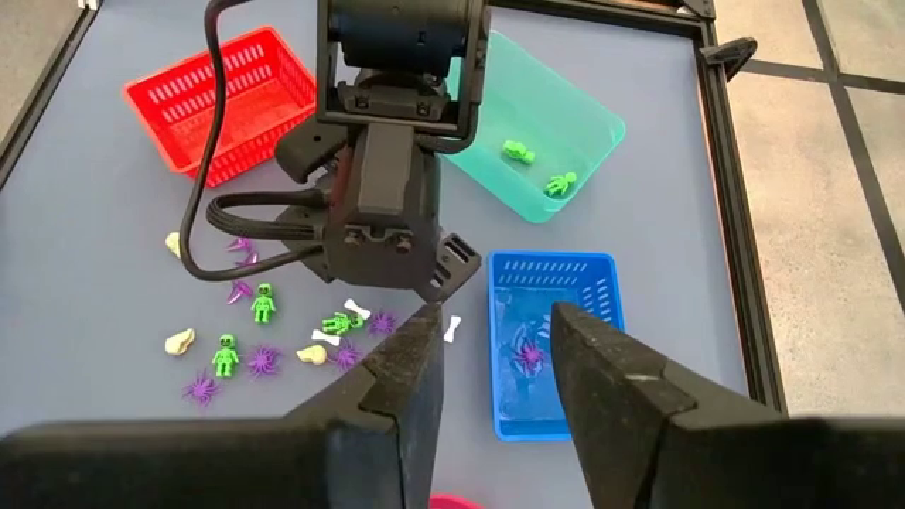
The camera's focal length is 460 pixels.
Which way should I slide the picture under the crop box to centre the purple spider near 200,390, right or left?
Right.
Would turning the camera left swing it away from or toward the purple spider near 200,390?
Toward.
